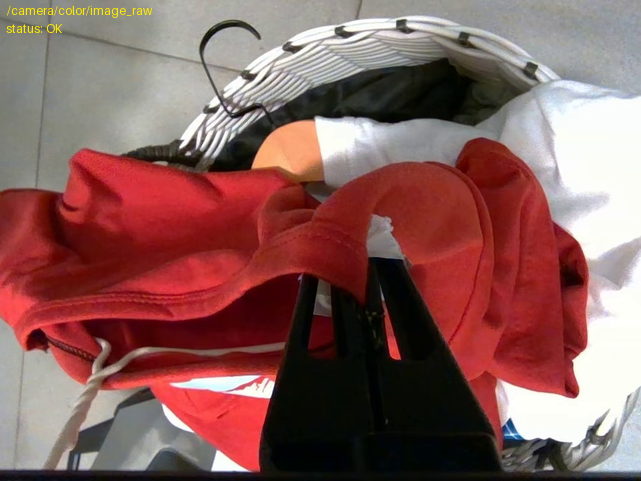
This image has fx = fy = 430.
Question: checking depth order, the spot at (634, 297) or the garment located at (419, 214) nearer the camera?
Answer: the garment located at (419, 214)

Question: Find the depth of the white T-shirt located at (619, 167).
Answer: around 21.1 cm

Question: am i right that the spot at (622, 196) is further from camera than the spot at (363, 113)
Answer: nope

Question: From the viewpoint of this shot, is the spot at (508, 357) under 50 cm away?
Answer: yep

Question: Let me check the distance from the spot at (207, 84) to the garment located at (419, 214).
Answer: around 65.5 cm

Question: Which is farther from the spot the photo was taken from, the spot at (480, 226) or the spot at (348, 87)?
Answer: the spot at (348, 87)

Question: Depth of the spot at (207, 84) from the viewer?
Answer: around 70.1 cm

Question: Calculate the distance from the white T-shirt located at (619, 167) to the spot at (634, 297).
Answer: around 6.4 cm

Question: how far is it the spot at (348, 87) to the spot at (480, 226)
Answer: around 21.8 cm

